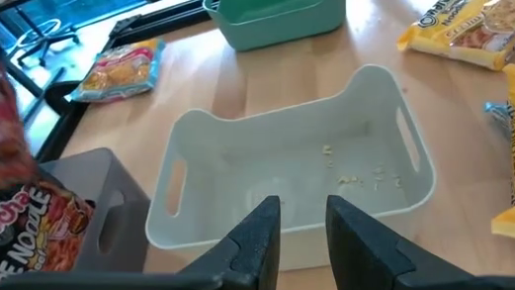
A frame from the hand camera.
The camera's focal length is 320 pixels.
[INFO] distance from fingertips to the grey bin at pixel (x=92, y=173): 29.0 centimeters.
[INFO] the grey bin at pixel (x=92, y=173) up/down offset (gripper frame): 7.6 centimeters down.
